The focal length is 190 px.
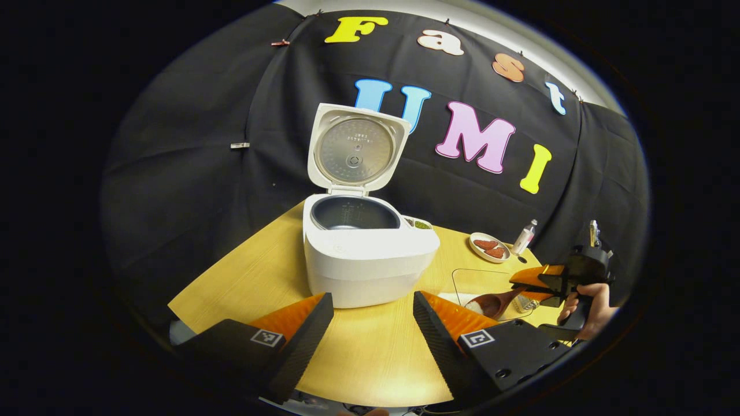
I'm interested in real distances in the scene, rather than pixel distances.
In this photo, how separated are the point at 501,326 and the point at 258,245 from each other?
1.780 ft

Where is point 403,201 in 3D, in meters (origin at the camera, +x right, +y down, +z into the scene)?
(0.150, -0.055, 0.840)

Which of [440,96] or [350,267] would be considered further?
[440,96]

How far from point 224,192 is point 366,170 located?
0.717m

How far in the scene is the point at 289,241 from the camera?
19.46 inches

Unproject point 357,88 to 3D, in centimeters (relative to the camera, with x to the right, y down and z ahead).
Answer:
(-5.8, -62.2, 64.5)

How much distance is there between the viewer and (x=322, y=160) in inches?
17.22

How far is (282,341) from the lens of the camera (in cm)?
6.4

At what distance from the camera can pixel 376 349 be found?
0.781 feet

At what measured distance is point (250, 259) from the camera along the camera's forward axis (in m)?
0.381

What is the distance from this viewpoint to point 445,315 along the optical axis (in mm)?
99

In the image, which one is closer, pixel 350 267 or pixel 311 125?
pixel 350 267

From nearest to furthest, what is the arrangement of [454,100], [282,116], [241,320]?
[241,320]
[454,100]
[282,116]

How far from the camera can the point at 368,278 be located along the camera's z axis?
27.1cm

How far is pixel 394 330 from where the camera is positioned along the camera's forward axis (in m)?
0.286

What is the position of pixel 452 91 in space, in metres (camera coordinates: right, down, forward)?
(0.363, -0.606, 0.589)

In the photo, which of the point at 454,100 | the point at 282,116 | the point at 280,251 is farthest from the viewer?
the point at 282,116

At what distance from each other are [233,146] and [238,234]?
538mm

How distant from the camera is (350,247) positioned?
252mm

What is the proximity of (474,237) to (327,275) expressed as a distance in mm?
704

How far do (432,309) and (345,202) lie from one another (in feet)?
1.395

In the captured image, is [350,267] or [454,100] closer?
[350,267]

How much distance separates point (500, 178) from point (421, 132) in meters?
0.459
